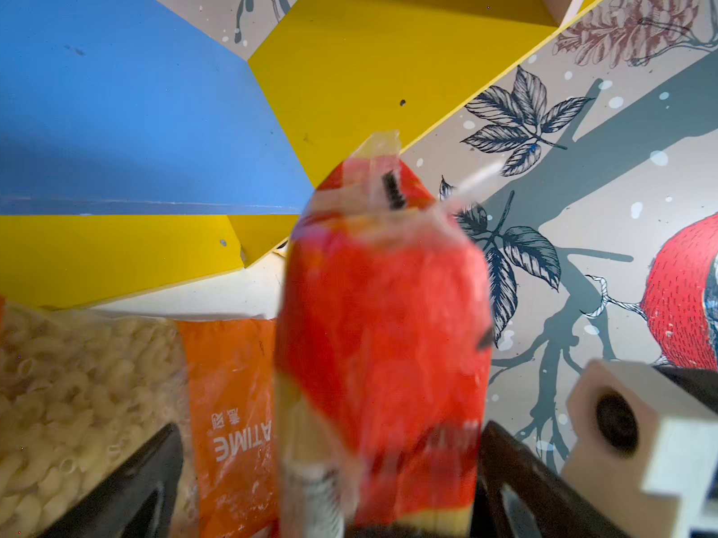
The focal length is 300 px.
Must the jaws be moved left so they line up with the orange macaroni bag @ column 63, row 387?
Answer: yes
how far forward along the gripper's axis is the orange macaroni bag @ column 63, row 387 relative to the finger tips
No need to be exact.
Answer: 7 cm
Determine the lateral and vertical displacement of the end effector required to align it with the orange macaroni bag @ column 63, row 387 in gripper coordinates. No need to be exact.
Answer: left: 16 cm, then down: 6 cm
